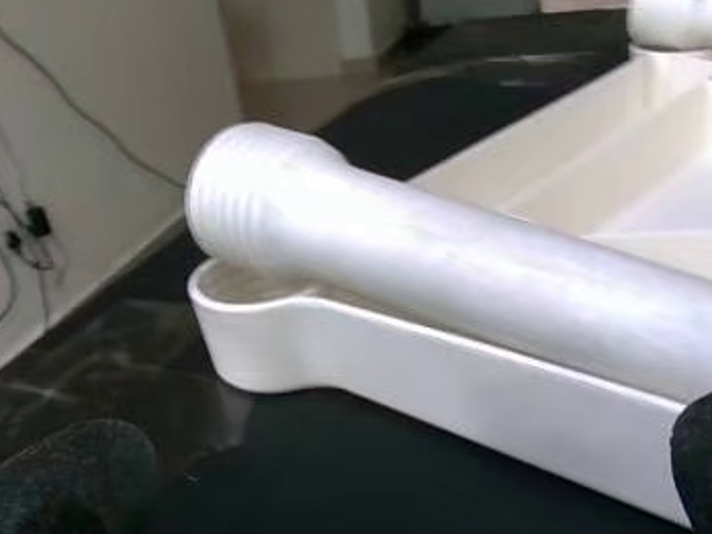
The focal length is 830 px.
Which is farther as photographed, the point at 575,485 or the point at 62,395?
the point at 62,395

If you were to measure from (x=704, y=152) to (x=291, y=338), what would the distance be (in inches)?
10.42

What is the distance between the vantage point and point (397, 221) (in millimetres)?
229

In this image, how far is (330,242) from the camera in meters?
0.240

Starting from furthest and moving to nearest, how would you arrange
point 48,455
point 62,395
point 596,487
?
point 62,395 → point 596,487 → point 48,455

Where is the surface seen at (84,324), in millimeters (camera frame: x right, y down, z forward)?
(-120, 26, 365)

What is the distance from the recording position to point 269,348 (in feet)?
0.901

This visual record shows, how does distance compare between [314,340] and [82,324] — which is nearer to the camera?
[314,340]

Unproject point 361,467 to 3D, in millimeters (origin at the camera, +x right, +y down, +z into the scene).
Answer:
(2, 60, 242)

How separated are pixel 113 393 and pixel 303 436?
86 mm

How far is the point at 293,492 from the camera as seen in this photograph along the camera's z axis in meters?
0.235

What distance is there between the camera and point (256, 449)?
257 millimetres

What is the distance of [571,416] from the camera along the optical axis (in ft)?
0.680

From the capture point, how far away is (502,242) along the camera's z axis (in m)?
0.214

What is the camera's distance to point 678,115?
420mm

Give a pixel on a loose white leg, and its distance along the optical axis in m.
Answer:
[514, 287], 0.208 m

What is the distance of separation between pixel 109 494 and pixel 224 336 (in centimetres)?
19.8

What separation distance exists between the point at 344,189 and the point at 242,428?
0.088m
